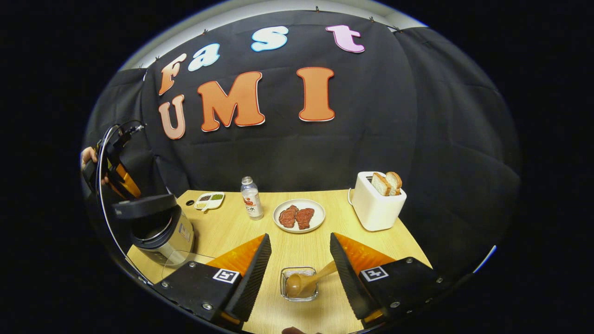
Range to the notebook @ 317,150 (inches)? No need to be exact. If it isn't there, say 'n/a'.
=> n/a
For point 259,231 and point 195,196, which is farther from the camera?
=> point 195,196
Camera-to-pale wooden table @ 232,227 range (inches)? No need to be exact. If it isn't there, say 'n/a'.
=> roughly 18 inches
